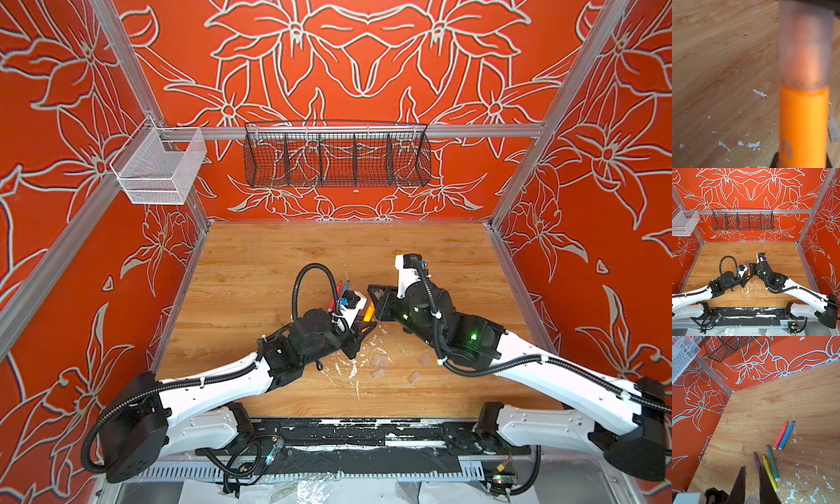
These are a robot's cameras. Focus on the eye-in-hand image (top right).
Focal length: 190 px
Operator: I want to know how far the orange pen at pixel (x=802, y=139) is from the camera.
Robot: ~5.3 cm
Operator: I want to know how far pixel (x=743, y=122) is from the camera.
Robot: ~32.9 cm
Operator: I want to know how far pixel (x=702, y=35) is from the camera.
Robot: ~44.6 cm
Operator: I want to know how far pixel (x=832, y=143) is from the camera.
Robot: ~31.5 cm
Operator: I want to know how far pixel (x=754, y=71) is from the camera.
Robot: ~39.4 cm
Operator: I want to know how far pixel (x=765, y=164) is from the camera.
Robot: ~29.5 cm
